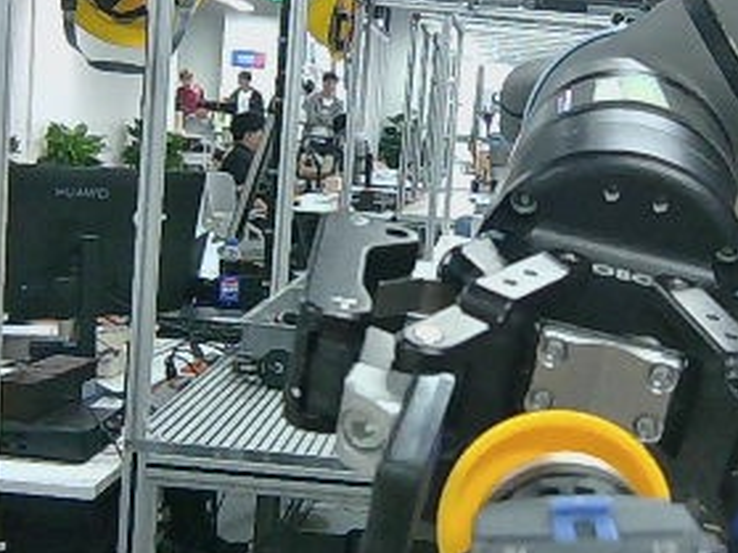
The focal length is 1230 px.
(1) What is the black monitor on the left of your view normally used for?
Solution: Displaying a computer's screen.
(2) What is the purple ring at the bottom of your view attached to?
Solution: The ring is yellow-orange, not purple.
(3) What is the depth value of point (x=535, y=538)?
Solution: 14.9cm
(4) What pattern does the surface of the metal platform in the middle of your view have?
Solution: It has parallel straight grooves running along it.
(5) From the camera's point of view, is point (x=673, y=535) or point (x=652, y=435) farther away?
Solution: Point (x=652, y=435)
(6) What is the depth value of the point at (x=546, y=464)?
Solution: 19.1cm
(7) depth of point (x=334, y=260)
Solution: 26.5cm
